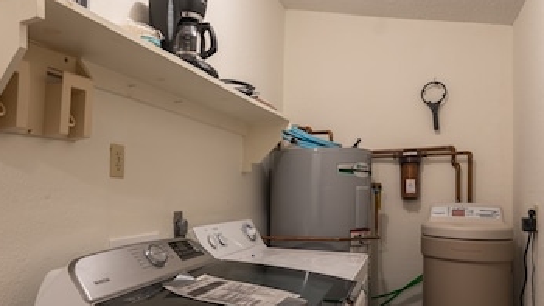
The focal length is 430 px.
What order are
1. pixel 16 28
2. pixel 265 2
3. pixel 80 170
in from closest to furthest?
pixel 16 28 → pixel 80 170 → pixel 265 2

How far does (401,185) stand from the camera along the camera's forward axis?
2981 millimetres

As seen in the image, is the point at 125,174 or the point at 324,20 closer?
the point at 125,174

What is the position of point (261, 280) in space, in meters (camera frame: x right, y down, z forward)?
(-0.04, 0.39, 1.28)

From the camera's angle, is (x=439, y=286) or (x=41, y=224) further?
(x=439, y=286)

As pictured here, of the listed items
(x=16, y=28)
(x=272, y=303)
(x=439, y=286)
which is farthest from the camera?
(x=439, y=286)

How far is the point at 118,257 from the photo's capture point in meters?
1.06

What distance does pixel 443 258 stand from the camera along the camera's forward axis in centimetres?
235

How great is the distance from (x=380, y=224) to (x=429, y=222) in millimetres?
551

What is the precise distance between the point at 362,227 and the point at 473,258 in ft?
1.79

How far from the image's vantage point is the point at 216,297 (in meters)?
1.02

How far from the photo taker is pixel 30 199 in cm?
104

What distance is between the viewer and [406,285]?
2932 millimetres

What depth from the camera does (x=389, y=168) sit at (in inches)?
121

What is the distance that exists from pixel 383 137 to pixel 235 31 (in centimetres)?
130

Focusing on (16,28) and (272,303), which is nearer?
(16,28)

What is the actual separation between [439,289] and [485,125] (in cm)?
117

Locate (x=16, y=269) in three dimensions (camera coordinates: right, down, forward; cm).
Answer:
(-65, 30, 99)

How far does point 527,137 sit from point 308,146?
3.53 feet

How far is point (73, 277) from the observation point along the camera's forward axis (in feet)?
2.98

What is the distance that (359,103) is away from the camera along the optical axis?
3.13 m

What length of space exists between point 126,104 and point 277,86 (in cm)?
174

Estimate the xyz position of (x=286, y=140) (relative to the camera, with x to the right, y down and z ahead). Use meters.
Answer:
(0.07, -0.06, 2.56)
